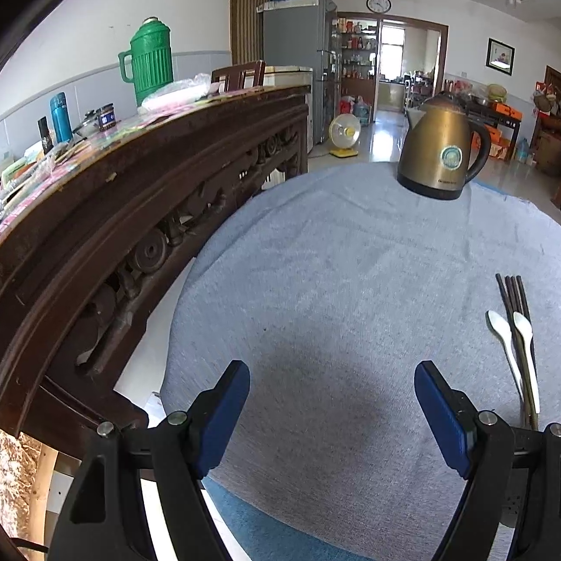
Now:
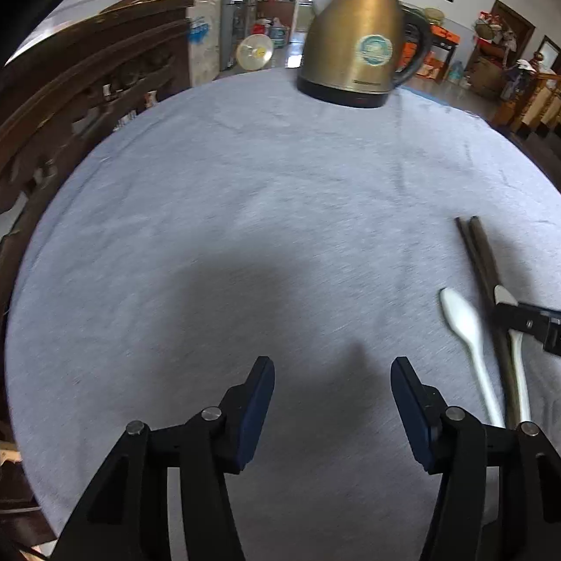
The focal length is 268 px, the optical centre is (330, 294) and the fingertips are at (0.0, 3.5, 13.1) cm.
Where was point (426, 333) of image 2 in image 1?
[478, 331]
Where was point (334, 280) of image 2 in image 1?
[429, 300]
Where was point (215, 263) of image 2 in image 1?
[365, 283]
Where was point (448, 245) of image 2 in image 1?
[494, 289]
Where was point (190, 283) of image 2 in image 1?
[350, 291]
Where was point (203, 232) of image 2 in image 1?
[356, 266]
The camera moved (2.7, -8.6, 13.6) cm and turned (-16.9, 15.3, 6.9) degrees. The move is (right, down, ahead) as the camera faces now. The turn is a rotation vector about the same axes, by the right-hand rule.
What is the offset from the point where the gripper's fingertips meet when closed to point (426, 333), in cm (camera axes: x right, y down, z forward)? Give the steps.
Match in image 1: (478, 331)
Lens distortion: noticeable, but triangulation still works here
Without the rotation = (478, 331) rotated by (16.9, -15.3, -6.9) degrees = (394, 239)
Parallax in y = 239 - 333 = -94 px
Pixels from centre = 239 - 294 = -55 px
Depth = (focal length * move down - pixels from centre * move ahead) / parallax = (268 * (-8.6) - (-55) * 13.6) / (-94) = (-2304.8 - (-748)) / (-94) = -1556.8 / (-94) = 16.6 cm
Right of the camera: about 6.3 cm
Down from the camera: about 2.5 cm
From the fingertips = (right, down, depth) - fingertips = (6.3, 2.5, 16.6) - (0.0, 3.5, 13.1) = (6.3, -1.0, 3.5) cm
Would closing now pinch that exact spot? no
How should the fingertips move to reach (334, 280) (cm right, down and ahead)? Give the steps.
Match in image 1: (429, 300)
Lens distortion: small
Without the rotation = (429, 300) rotated by (16.9, -15.3, -6.9) degrees = (351, 213)
Parallax in y = 213 - 280 = -67 px
Pixels from centre = 213 - 294 = -81 px
Depth = (focal length * move down - pixels from centre * move ahead) / parallax = (268 * (-8.6) - (-81) * 13.6) / (-67) = (-2304.8 - (-1101.6)) / (-67) = -1203.2 / (-67) = 18.0 cm
Right of the camera = (x - centre x) * depth / focal length = (334 - 330) * 18.0 / 268 = 0.3 cm
Down from the camera = (y - centre y) * depth / focal length = (280 - 294) * 18.0 / 268 = -0.9 cm
From the fingertips = (right, down, depth) - fingertips = (0.3, -0.9, 18.0) - (0.0, 3.5, 13.1) = (0.3, -4.4, 4.9) cm
Would closing now pinch that exact spot? no
